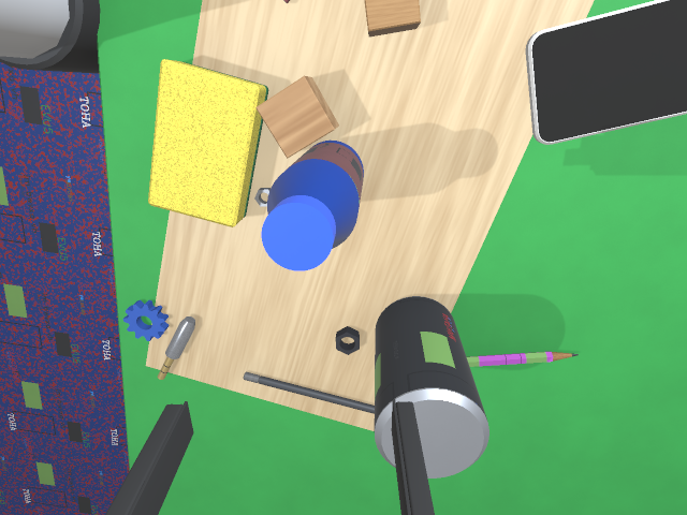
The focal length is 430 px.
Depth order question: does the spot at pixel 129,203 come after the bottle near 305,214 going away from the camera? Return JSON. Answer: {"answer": true}
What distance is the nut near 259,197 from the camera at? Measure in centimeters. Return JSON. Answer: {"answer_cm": 32.0}
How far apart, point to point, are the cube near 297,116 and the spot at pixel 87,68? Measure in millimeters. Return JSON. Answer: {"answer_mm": 177}
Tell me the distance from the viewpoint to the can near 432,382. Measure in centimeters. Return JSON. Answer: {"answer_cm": 24.1}
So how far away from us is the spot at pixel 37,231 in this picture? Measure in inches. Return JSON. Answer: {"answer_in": 43.1}
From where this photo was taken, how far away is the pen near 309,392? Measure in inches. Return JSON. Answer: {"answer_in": 15.0}
